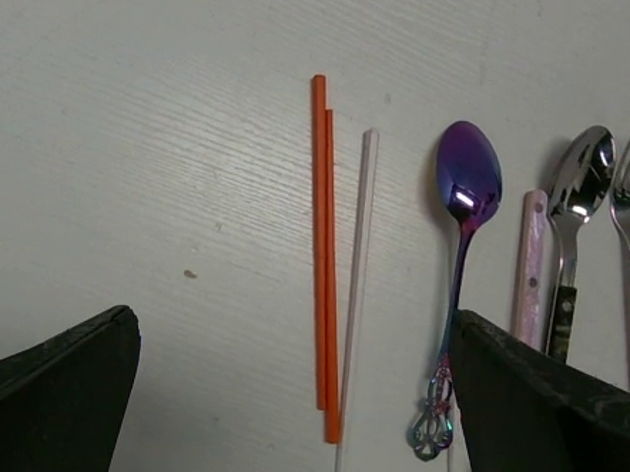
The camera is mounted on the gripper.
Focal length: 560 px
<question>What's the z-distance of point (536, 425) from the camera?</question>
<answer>Around 8.8 cm.</answer>
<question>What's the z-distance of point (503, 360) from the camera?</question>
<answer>Around 10.4 cm.</answer>
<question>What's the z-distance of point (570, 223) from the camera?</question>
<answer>Around 34.5 cm.</answer>
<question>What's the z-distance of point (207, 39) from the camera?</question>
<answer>Around 31.0 cm.</answer>
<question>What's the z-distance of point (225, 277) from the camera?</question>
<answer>Around 30.5 cm.</answer>
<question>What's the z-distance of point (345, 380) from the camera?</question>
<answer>Around 31.6 cm.</answer>
